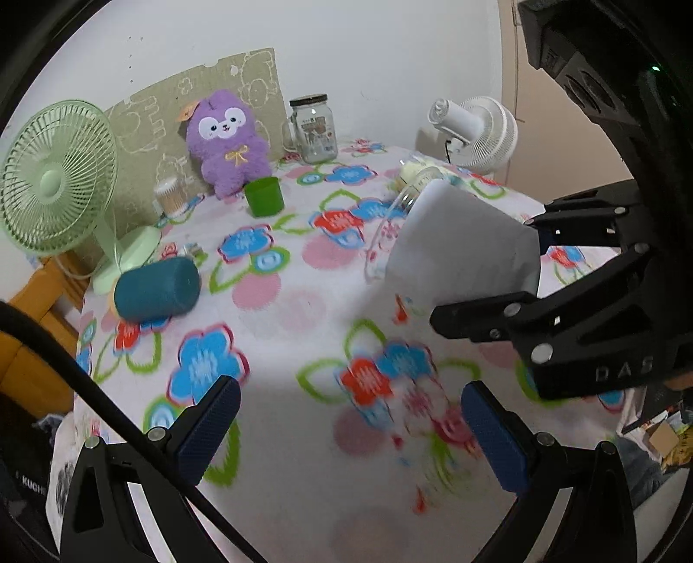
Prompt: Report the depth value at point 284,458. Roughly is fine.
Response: 15 cm

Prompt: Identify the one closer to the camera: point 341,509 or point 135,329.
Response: point 341,509

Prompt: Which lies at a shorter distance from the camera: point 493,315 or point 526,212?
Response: point 493,315

